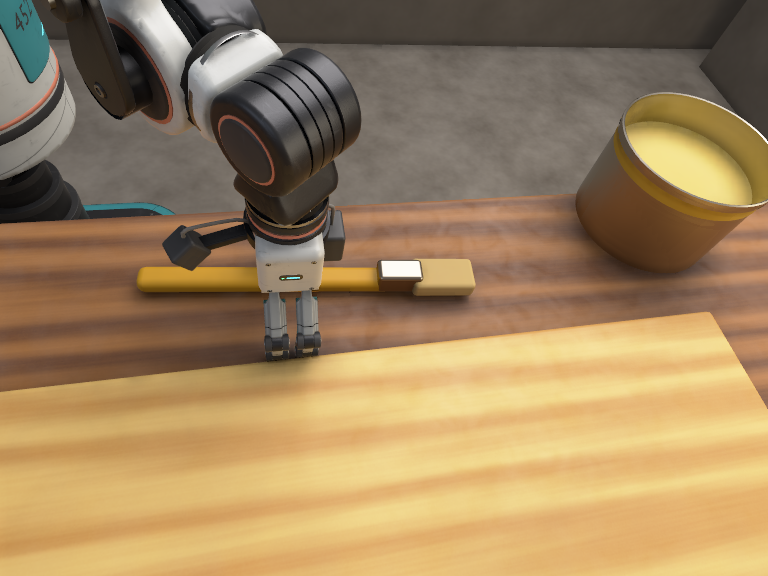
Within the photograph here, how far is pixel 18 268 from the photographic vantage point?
52.9 cm

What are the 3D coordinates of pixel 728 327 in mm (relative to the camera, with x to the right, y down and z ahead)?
(414, 47, 611)

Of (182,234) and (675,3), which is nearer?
(182,234)

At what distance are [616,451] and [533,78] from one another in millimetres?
2061

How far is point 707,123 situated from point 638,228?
184mm

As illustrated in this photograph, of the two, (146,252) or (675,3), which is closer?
(146,252)

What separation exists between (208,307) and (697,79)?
2.651 metres

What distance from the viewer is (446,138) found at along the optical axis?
1908 millimetres

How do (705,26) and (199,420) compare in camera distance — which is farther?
(705,26)

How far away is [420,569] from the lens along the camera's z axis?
15.82 inches

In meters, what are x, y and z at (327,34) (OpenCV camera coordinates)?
(-0.233, -1.044, 2.095)

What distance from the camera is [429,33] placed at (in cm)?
217.6

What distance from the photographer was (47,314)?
1.660 ft

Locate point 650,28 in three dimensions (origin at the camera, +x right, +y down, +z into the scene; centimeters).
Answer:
(123.7, -120.4, 236.1)

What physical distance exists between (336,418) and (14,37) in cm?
65.0

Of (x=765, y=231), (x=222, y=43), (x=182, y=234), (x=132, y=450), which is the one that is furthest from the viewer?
(x=765, y=231)

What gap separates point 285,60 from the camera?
30.8 cm

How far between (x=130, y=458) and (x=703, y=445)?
52.2 cm

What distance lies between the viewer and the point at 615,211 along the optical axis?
0.611 metres

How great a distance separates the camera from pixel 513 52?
228.1 centimetres

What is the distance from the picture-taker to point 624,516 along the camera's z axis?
1.460 feet

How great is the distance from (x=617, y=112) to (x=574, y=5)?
19.95 inches

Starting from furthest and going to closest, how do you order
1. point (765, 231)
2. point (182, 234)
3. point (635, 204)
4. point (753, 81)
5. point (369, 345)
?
point (753, 81) > point (765, 231) > point (635, 204) > point (369, 345) > point (182, 234)
